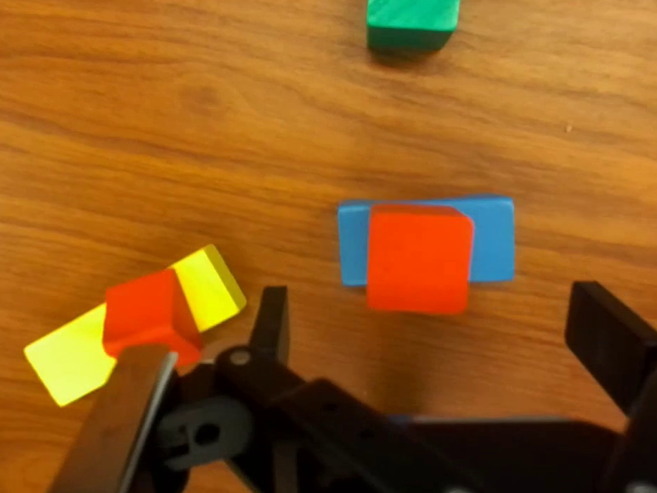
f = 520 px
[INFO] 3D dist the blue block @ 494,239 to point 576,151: 5 cm
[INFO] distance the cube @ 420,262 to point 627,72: 11 cm
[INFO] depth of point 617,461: 7 cm
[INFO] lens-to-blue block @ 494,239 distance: 17 cm
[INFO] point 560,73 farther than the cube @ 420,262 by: 3 cm
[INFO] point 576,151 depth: 19 cm
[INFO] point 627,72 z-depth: 18 cm
